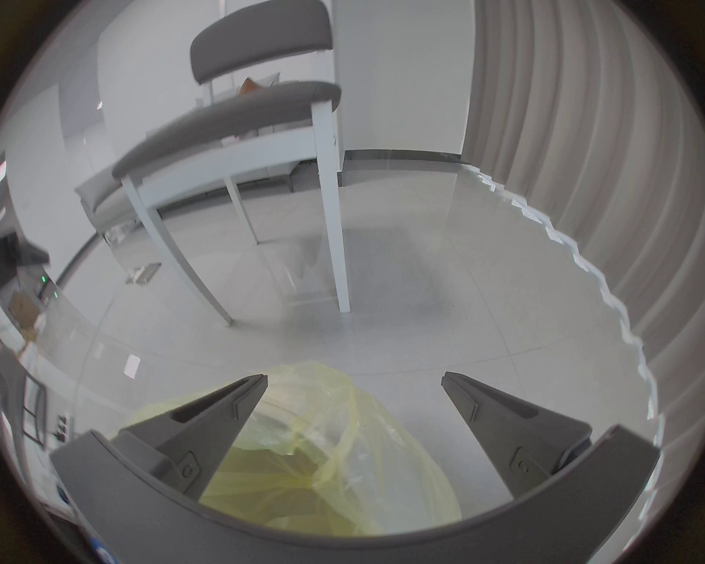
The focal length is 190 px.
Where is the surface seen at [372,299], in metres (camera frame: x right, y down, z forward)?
(0.055, 0.047, 0.506)

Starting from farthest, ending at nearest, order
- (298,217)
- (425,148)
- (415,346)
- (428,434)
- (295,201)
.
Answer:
1. (425,148)
2. (295,201)
3. (298,217)
4. (415,346)
5. (428,434)

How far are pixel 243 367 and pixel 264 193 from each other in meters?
1.18

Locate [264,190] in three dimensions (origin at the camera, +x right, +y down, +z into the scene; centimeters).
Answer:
(-62.8, -65.6, 121.1)

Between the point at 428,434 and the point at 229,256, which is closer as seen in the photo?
the point at 428,434

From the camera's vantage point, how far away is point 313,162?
165.4 centimetres

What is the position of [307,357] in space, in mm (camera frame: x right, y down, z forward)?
(-102, 169, 407)

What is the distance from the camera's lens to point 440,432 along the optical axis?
277 millimetres

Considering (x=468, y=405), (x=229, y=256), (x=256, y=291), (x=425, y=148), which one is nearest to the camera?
(x=468, y=405)

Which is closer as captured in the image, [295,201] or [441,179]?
[295,201]

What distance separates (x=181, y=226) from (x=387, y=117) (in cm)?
182.3

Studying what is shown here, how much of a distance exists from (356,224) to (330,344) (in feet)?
1.72

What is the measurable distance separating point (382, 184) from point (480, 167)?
0.98 meters

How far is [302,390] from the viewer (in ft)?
1.14

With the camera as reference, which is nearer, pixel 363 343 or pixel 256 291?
pixel 363 343

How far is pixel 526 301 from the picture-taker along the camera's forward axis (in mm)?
453

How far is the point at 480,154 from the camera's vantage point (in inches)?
49.11

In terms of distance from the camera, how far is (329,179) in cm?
25.1

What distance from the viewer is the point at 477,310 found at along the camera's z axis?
454 millimetres

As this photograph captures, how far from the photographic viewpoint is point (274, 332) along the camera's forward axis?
0.45 meters

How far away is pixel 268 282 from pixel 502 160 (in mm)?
1666

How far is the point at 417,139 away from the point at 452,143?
35.6 cm

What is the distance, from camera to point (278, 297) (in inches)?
20.88
